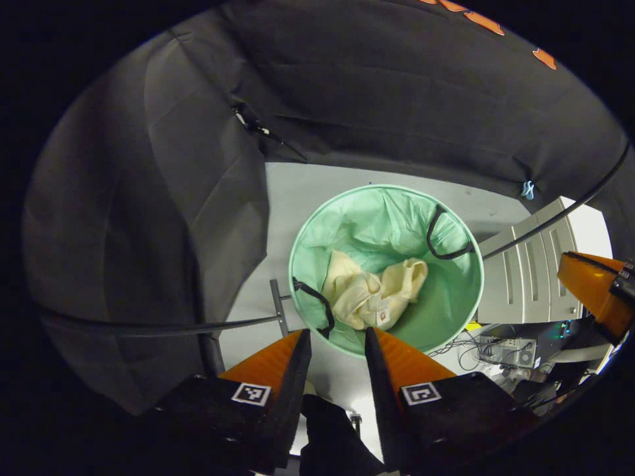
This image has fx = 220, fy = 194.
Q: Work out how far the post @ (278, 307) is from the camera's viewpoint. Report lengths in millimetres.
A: approx. 716 mm
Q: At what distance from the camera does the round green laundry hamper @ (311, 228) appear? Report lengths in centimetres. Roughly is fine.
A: approx. 44 cm
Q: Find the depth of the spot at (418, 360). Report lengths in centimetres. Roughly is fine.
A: approx. 9 cm
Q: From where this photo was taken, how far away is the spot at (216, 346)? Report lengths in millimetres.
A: approx. 674 mm
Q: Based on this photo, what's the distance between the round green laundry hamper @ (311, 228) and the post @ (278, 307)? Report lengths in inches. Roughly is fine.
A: approx. 17 in
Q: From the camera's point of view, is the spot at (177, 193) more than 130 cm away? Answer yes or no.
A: no
